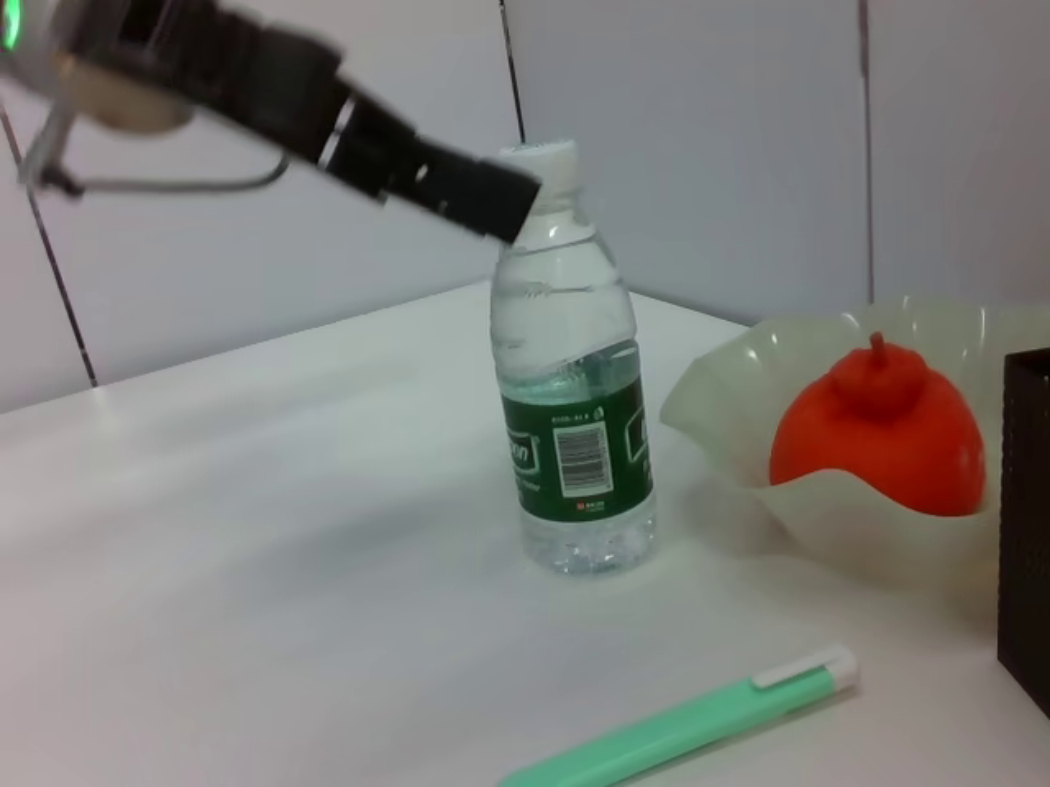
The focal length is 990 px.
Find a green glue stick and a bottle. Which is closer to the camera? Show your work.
Green glue stick: at (734, 709), depth ≈ 32.3 cm
Bottle: at (563, 315), depth ≈ 38.3 cm
Comparison: 32.3 < 38.3
Answer: green glue stick
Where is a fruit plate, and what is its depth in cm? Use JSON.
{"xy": [730, 397], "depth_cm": 47.8}
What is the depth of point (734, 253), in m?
0.695
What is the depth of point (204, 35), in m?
0.312
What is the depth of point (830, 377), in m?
0.424
